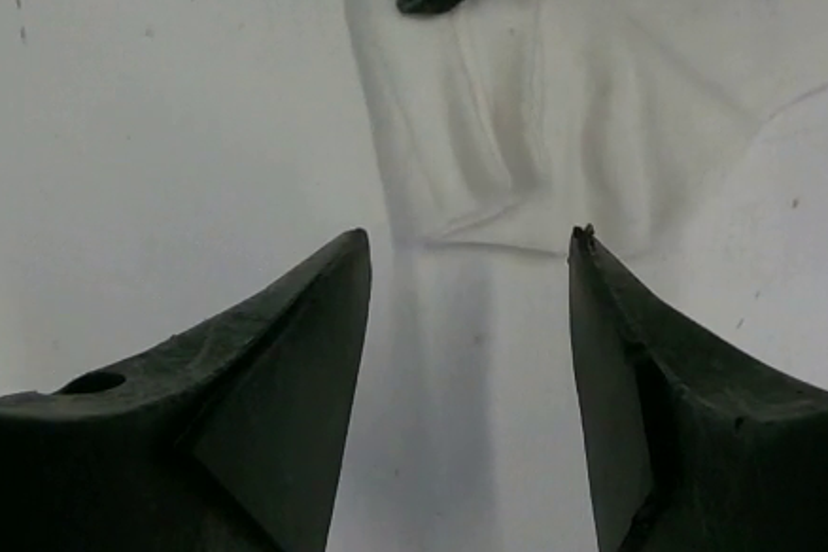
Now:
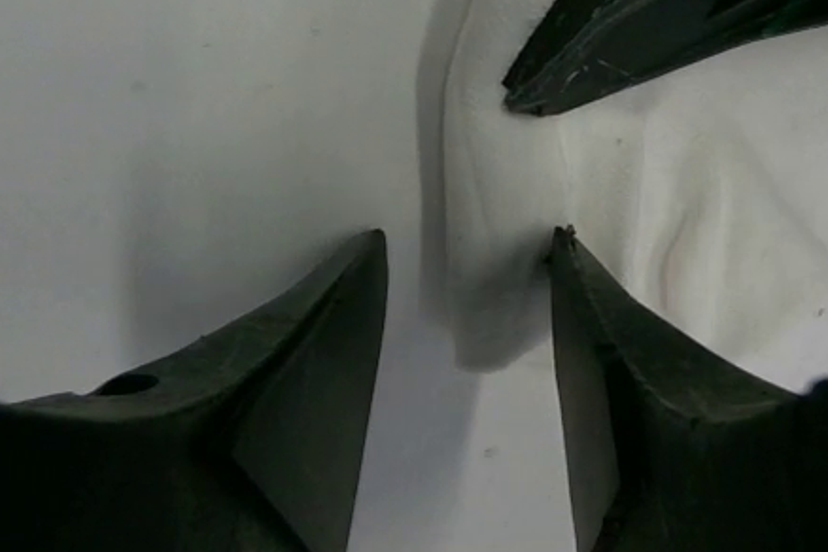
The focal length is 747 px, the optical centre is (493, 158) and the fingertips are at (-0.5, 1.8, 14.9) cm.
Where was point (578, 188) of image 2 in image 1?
[484, 75]
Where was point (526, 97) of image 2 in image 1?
out of view
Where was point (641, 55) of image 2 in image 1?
out of view
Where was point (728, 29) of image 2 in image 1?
out of view
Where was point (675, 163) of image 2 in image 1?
[581, 48]
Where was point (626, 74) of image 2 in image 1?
out of view
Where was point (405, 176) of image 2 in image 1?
[347, 80]
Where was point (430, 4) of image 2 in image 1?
out of view
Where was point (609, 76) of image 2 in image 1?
out of view
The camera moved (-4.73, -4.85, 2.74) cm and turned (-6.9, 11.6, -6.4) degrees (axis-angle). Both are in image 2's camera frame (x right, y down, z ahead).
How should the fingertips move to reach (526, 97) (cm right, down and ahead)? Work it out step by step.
In image 1: out of view, so can't triangulate
Depth by eye ≈ 13.4 cm
Right of the camera = (x − centre x) × depth ÷ focal length = (526 − 493) × 13.4 ÷ 747 = 0.6 cm
Down from the camera = (y − centre y) × depth ÷ focal length = (97 − 158) × 13.4 ÷ 747 = -1.1 cm
Offset = (right, down, depth) − fingertips = (0.6, -1.1, 13.4) − (-0.5, 1.8, 14.9) = (1.1, -2.9, -1.5) cm
Between the fingers? no
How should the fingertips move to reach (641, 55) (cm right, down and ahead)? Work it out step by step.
In image 1: out of view, so can't triangulate
Depth by eye ≈ 13.1 cm
Right of the camera = (x − centre x) × depth ÷ focal length = (641 − 493) × 13.1 ÷ 747 = 2.6 cm
Down from the camera = (y − centre y) × depth ÷ focal length = (55 − 158) × 13.1 ÷ 747 = -1.8 cm
Offset = (right, down, depth) − fingertips = (2.6, -1.8, 13.1) − (-0.5, 1.8, 14.9) = (3.1, -3.6, -1.8) cm
Between the fingers? no
